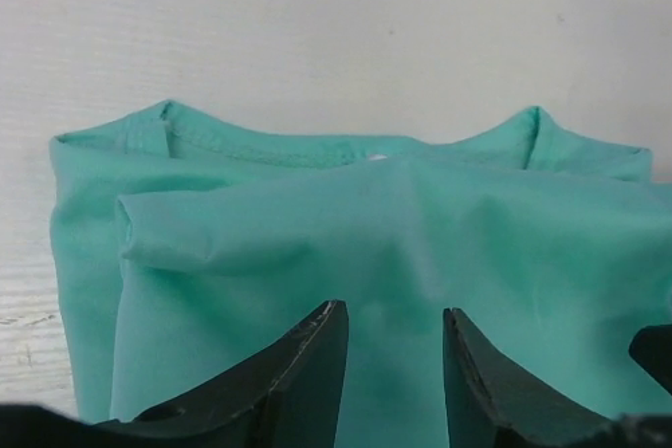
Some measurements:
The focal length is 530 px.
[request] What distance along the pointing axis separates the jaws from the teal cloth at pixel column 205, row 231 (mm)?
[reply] about 30 mm
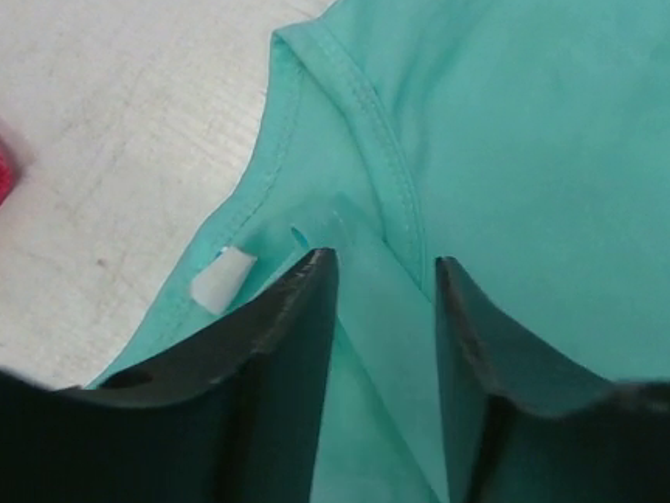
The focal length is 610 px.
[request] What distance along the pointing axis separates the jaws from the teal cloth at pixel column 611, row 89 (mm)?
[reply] about 97 mm
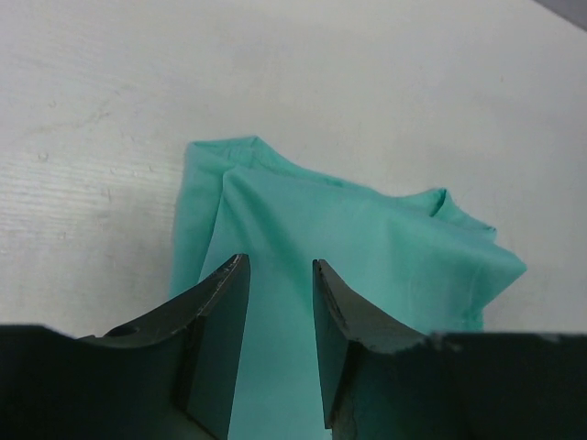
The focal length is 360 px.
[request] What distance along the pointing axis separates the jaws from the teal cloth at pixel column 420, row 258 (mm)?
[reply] about 70 mm
